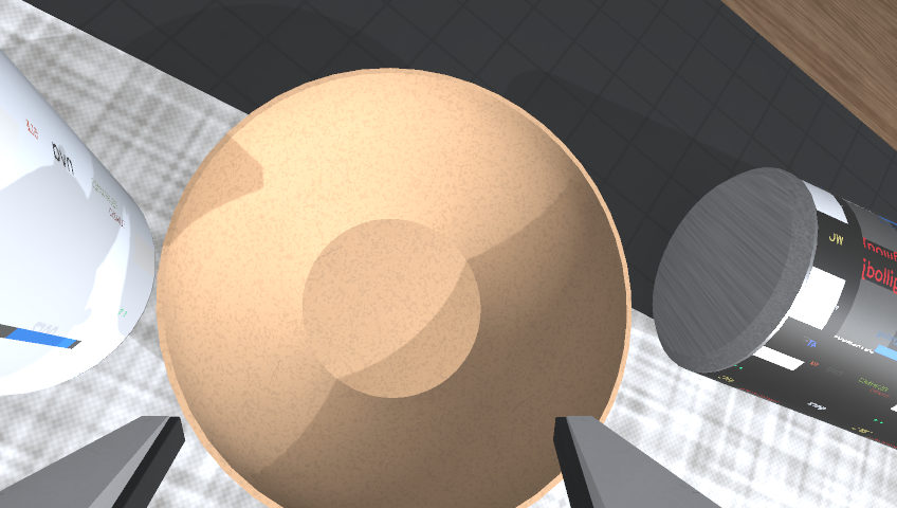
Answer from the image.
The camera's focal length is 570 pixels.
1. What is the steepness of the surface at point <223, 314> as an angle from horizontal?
around 49 degrees
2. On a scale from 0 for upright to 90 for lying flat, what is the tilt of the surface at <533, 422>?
around 40 degrees
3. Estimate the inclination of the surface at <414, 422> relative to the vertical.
around 53 degrees
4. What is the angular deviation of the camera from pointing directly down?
around 19 degrees
